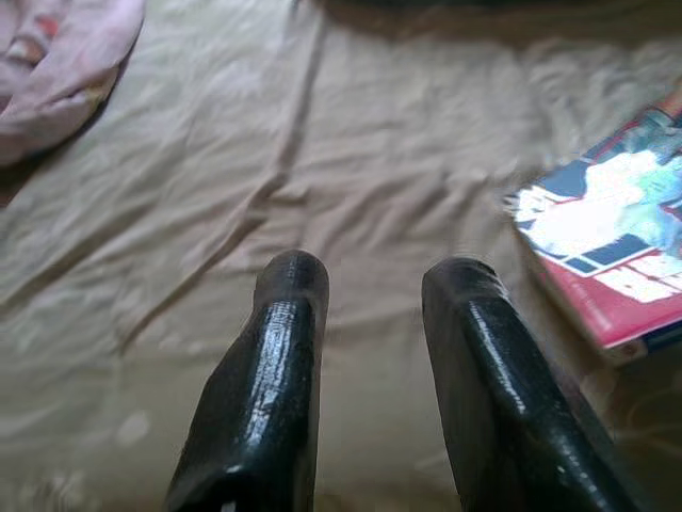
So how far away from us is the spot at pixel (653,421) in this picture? Approx. 26.5 centimeters
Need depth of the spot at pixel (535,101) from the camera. Approx. 49.2 centimeters
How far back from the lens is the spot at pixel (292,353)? Approx. 6.3 centimeters
